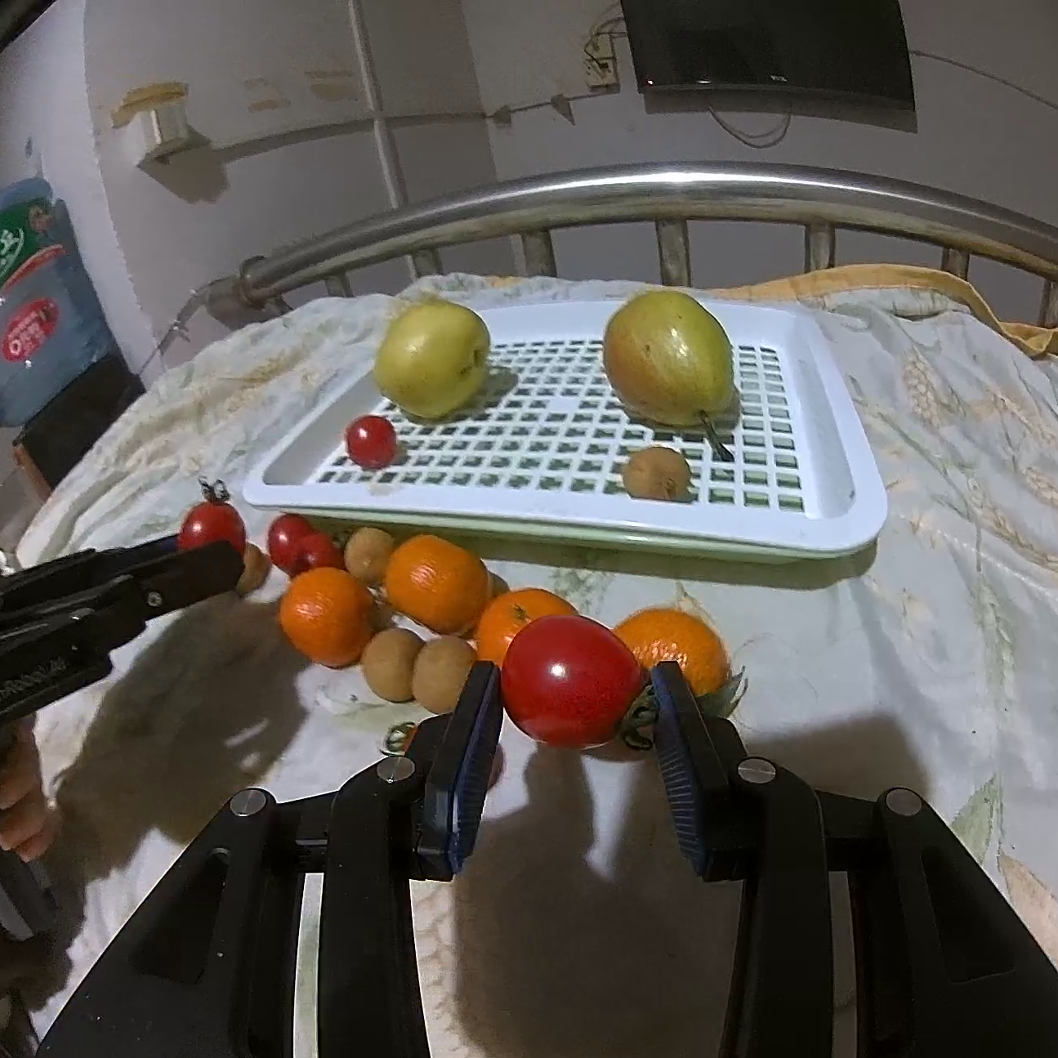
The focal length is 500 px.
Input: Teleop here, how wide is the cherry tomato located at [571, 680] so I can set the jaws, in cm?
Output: Approximately 3.0 centimetres.
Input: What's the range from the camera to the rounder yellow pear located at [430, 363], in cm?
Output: 25.8 centimetres, roughly.
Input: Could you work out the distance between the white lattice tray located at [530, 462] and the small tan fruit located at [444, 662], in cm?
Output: They're about 12.6 centimetres apart.
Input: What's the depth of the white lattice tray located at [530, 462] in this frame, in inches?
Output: It's roughly 10.0 inches from the lens.
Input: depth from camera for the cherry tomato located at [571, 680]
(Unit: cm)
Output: About 10.3 centimetres.
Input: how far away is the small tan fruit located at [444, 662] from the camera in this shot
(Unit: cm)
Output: The depth is 15.8 centimetres.
